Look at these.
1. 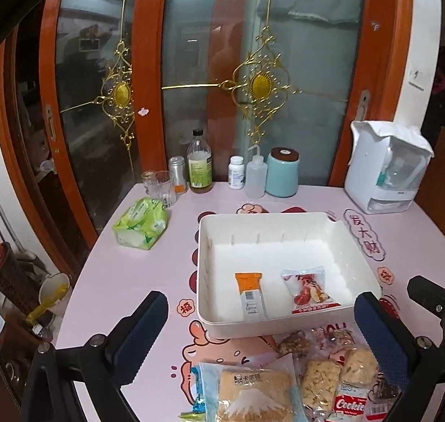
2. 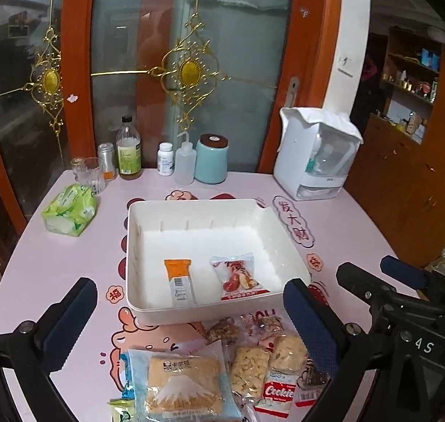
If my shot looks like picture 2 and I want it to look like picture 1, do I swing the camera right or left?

Left

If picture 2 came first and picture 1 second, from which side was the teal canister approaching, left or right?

Left

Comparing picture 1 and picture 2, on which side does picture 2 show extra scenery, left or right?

Right

